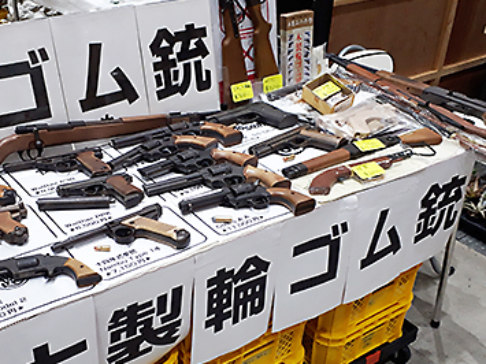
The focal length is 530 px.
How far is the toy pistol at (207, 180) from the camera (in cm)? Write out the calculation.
Edge pixels: (143, 187), (285, 178)
Real span ≈ 31.8 cm
Apparent span = √((285 − 143)² + (187 − 178)²) = 142 px
Distance from the camera = focal length × real span / apparent span = 530 × 31.8 / 142 = 118.7 cm
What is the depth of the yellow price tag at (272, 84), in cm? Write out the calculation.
Edge pixels: (262, 83), (282, 83)
Real span ≈ 6.7 cm
Apparent span = 282 − 262 = 20 px
Distance from the camera = focal length × real span / apparent span = 530 × 6.7 / 20 = 177.6 cm
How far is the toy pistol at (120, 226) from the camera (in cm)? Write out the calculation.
Edge pixels: (51, 246), (190, 242)
Real span ≈ 25.9 cm
Apparent span = √((190 − 51)² + (246 − 242)²) = 139 px
Distance from the camera = focal length × real span / apparent span = 530 × 25.9 / 139 = 98.8 cm
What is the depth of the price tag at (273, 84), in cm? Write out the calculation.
Edge pixels: (262, 83), (282, 83)
Real span ≈ 6.7 cm
Apparent span = 282 − 262 = 20 px
Distance from the camera = focal length × real span / apparent span = 530 × 6.7 / 20 = 177.6 cm
